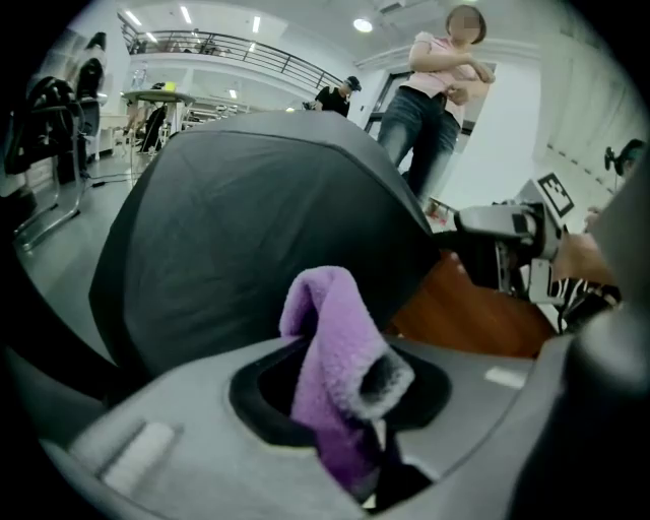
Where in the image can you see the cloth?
[340, 371]

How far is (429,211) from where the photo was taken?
240.4cm

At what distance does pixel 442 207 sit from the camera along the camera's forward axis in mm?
2331

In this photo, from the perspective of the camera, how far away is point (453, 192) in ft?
7.475

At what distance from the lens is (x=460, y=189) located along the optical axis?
85.22 inches

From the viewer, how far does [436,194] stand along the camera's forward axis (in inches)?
113.57

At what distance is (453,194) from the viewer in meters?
2.284

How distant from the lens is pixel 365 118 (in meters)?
3.907
